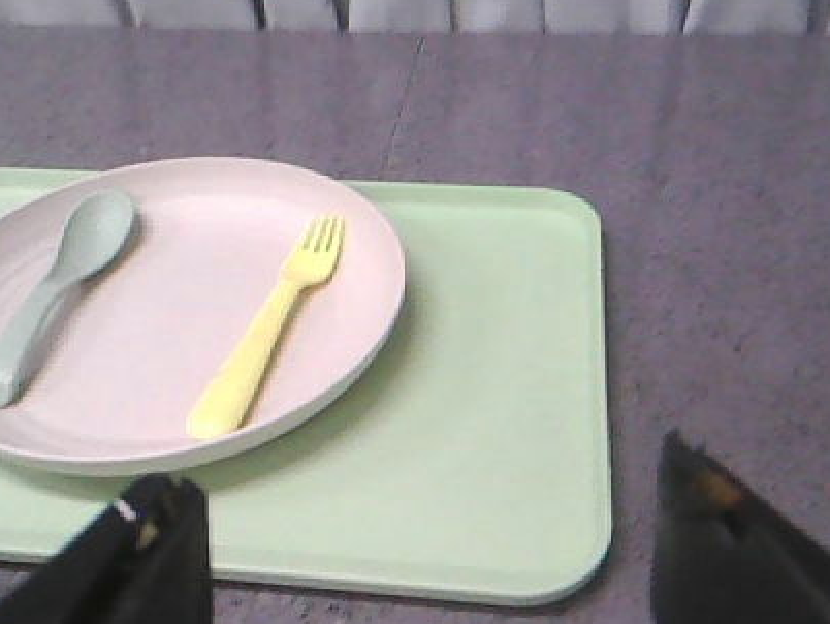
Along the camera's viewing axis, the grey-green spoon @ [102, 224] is 53.3 centimetres out.
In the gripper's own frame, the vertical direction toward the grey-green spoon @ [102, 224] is down.
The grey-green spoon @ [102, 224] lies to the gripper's left.
